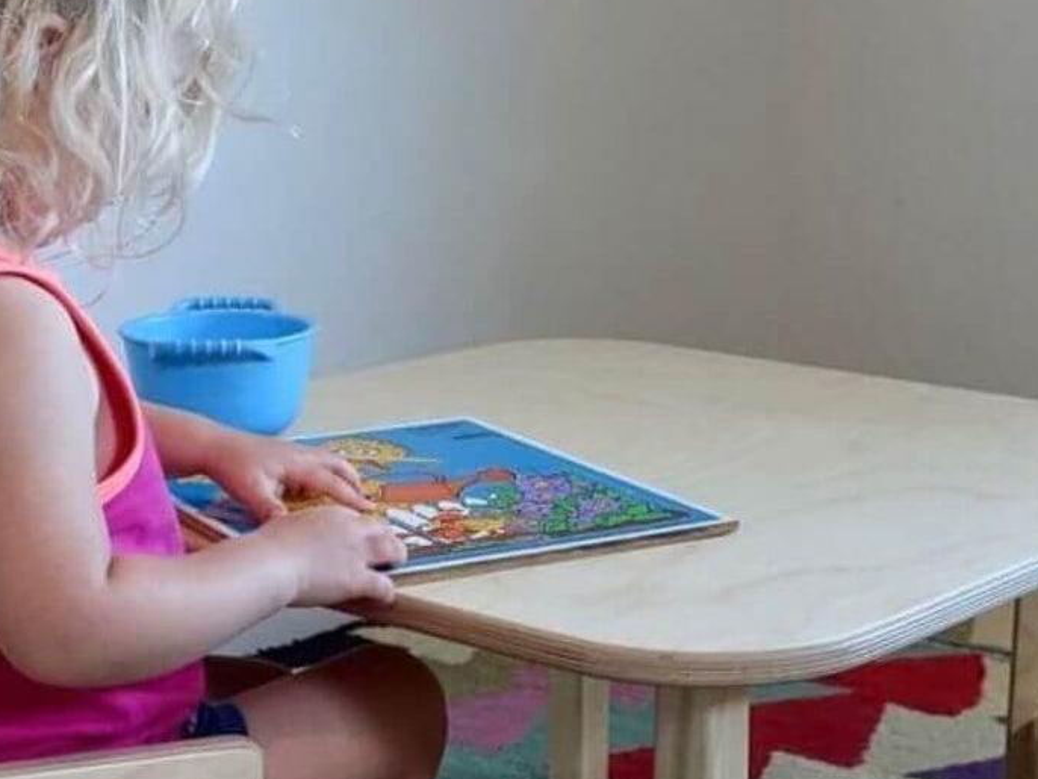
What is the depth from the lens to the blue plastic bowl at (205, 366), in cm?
122.4
